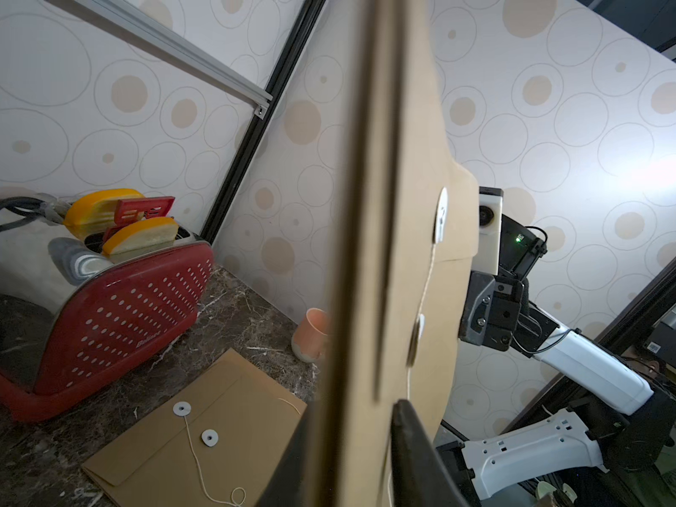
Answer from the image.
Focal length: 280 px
**Tell me the distance between the spot at pixel (421, 409) and the red toaster at (109, 307). I need it in cm.**
37.6

**How far back from the lens is the red toaster at (109, 307) in cm?**
35.4

**Estimate the camera's range to the spot at pixel (276, 442). I need it in cm.**
48.7

**Say the depth of the spot at pixel (447, 432). I need it in cm.**
75.9

**So how far away from us is the spot at pixel (189, 475) in this picture in cm?**
39.1

**Report the depth value at the spot at pixel (58, 395). I need it in cm.**
36.1

